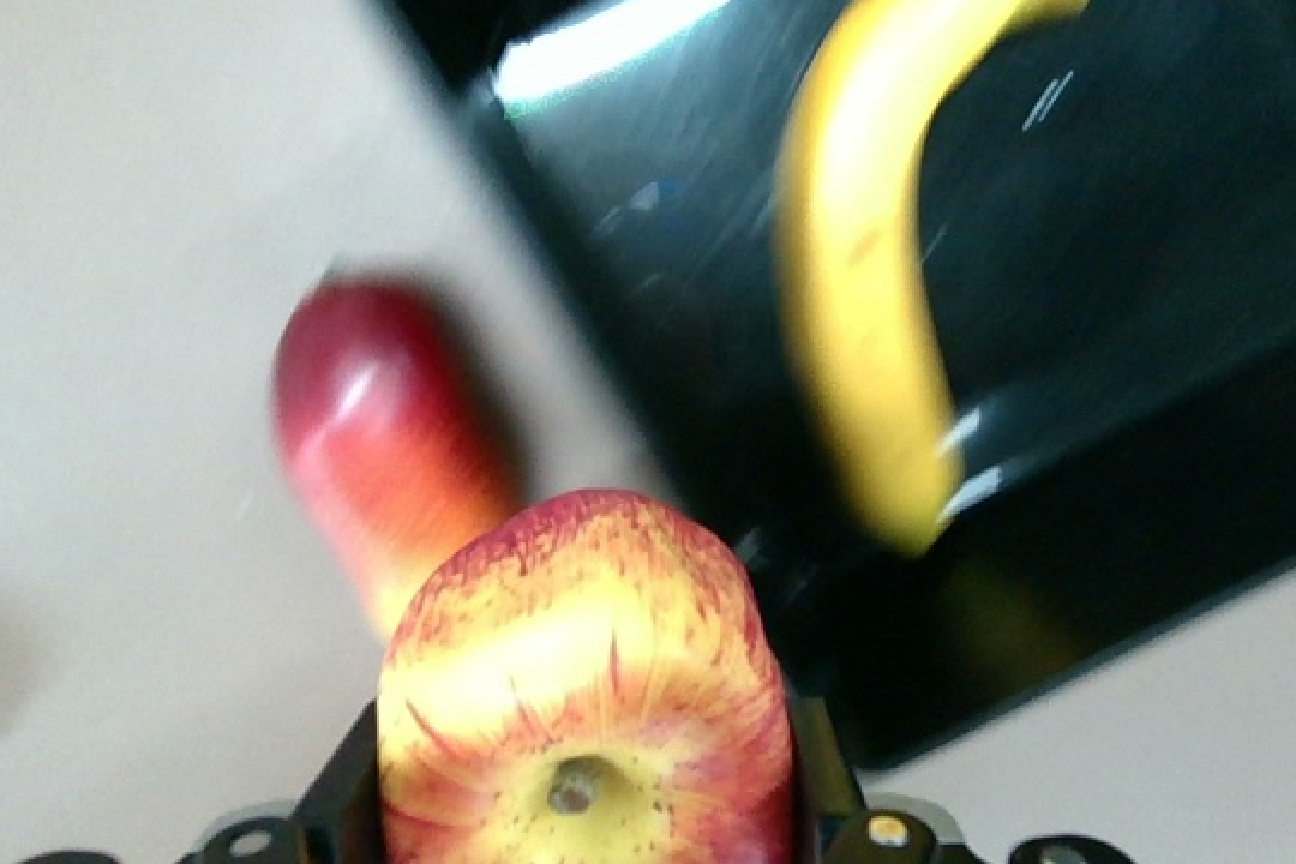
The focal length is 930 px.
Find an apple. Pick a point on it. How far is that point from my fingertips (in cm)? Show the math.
Where the fingertips would meet: at (599, 741), depth: about 16.4 cm
Apple: at (589, 752), depth: about 12.6 cm
Ahead = object depth - fingertip depth = 12.6 - 16.4 = -3.8 cm
Right of the fingertips: about 0.1 cm
Down from the fingertips: about -1.3 cm
Straight-line distance = sqrt(ahead^2 + right^2 + down^2) = sqrt((-3.8)^2 + 0.1^2 + (-1.3)^2) = 4.0 cm
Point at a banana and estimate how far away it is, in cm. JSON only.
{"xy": [925, 20], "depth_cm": 26.4}
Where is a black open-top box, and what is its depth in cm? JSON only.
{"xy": [1170, 181], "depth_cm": 30.6}
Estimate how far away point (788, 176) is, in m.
0.306
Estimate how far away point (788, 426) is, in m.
0.325
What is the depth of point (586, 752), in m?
0.126
